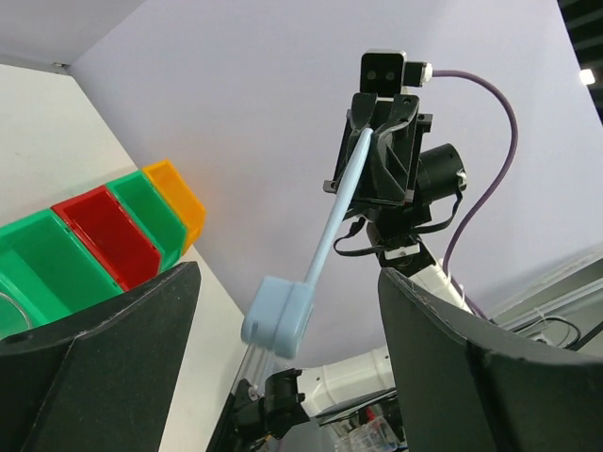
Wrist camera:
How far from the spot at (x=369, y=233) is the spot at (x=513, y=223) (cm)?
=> I get 54.4 centimetres.
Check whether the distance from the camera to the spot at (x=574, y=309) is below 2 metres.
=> yes
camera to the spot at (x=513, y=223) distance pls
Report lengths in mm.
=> 838 millimetres.
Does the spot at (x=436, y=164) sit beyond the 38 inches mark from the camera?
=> no
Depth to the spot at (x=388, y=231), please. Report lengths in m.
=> It's roughly 0.434 metres from the lens.
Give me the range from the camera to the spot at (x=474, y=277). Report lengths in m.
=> It's about 0.879 metres away.
